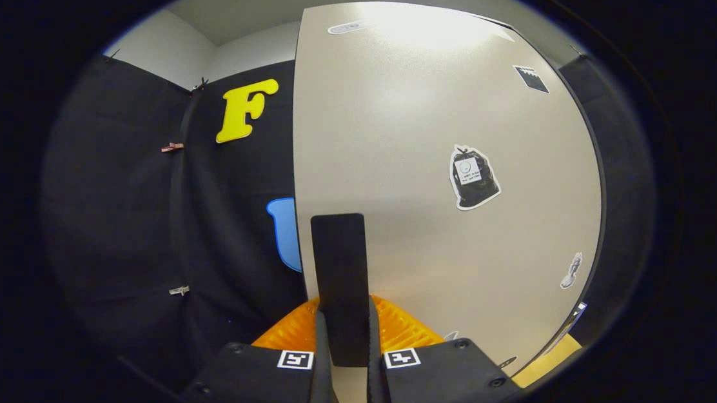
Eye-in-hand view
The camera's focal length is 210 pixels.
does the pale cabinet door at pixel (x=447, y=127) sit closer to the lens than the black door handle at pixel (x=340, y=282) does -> No.
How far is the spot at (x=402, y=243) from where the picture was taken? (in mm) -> 156
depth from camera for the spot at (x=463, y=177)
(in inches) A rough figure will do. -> 6
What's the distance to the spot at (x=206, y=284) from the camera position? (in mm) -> 525
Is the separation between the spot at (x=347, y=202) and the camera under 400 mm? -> Yes.
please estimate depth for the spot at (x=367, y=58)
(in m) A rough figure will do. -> 0.16
